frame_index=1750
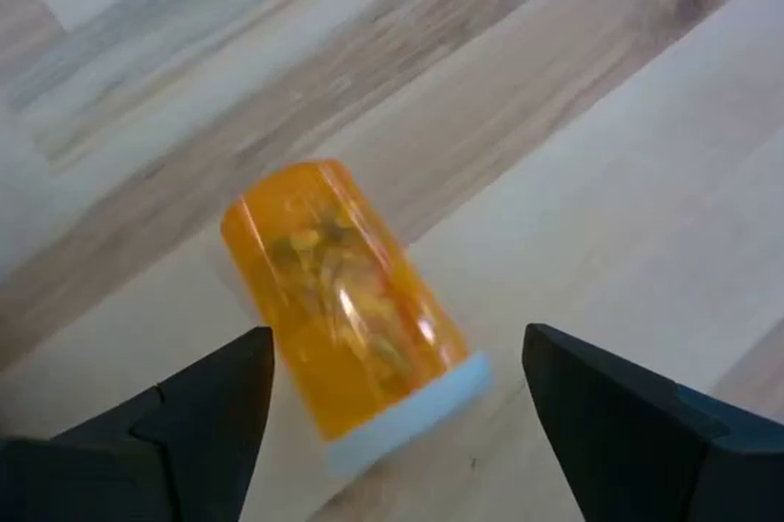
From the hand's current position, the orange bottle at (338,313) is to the left.
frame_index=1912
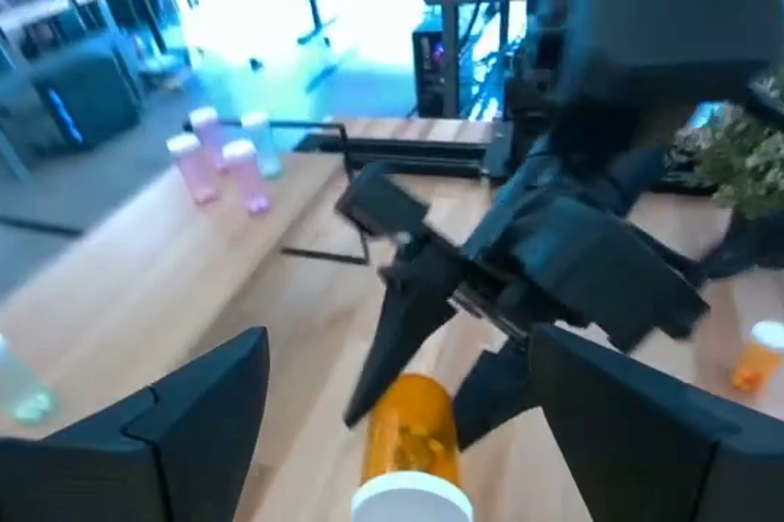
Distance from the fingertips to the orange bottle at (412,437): 3.9 inches.
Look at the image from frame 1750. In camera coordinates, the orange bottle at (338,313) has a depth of 4.2 inches.
